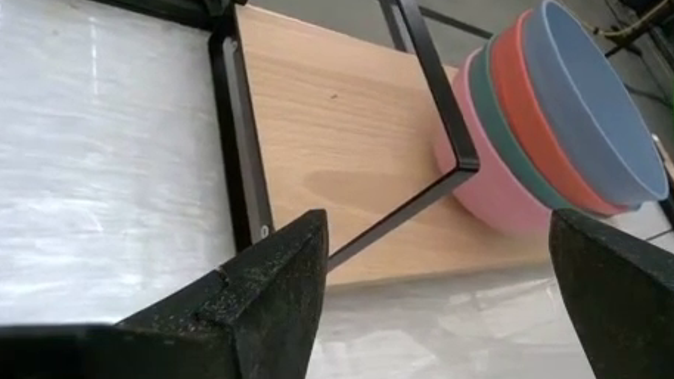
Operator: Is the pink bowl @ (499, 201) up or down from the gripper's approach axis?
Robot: Move the gripper down.
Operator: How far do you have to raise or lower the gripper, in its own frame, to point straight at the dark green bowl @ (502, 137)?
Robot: It's 3.6 centimeters down.
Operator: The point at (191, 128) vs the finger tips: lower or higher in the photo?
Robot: The point at (191, 128) is higher in the photo.
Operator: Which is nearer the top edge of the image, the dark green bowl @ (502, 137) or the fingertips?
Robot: The dark green bowl @ (502, 137) is nearer the top of the image than the fingertips.
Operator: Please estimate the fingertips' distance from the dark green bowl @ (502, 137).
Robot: roughly 18.4 centimeters
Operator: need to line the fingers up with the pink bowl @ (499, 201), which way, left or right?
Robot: Pretty sure it's right.
